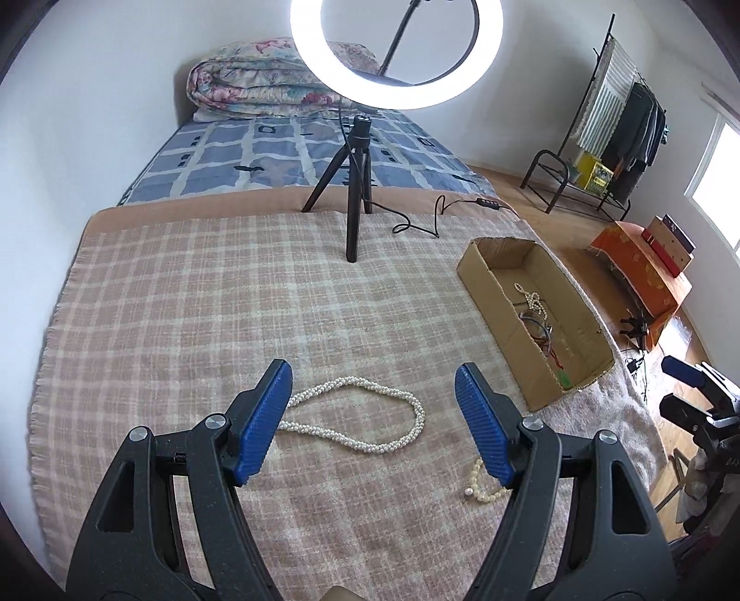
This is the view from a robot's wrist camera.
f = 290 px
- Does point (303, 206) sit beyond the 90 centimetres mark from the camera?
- No
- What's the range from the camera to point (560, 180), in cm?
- About 152.7 centimetres
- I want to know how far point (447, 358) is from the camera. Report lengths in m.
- About 0.329 metres
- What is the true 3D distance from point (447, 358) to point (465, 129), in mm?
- About 1830 millimetres
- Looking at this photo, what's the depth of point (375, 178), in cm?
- About 64.5 centimetres
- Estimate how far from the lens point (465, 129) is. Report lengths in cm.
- About 162.4 centimetres
